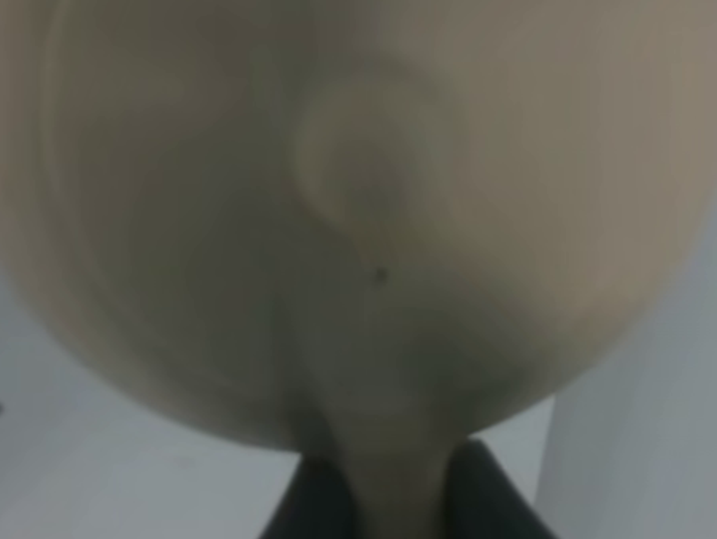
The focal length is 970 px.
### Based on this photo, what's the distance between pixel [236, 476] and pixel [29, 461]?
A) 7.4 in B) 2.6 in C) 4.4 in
B)

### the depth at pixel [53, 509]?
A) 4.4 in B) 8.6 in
B)

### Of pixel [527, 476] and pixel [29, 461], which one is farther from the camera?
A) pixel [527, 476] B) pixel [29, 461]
A)

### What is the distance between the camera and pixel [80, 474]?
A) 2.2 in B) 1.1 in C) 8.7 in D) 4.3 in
C)

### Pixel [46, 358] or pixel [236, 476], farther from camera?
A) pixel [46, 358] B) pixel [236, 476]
B)

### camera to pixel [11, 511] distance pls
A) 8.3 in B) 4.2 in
A)

